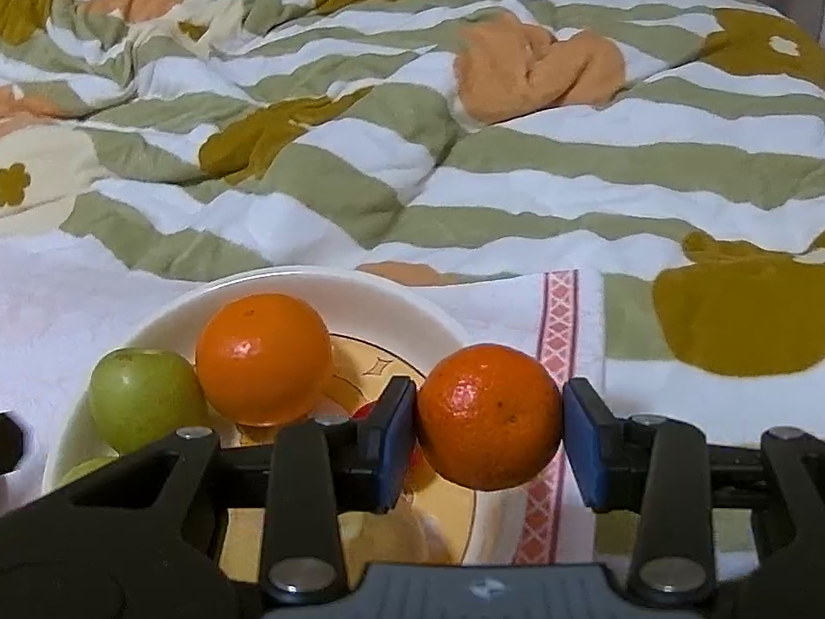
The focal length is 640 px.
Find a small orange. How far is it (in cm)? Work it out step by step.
Position in the image: (487, 407)
Edge pixels: (489, 344), (489, 489)
Apparent size = 489 - 344 = 145 px
Physical size ≈ 3.2 cm
Distance = focal length × physical size / apparent size = 640 × 3.2 / 145 = 14.1 cm
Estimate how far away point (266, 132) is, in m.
0.69
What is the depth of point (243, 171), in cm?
68.8
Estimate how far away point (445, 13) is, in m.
0.91
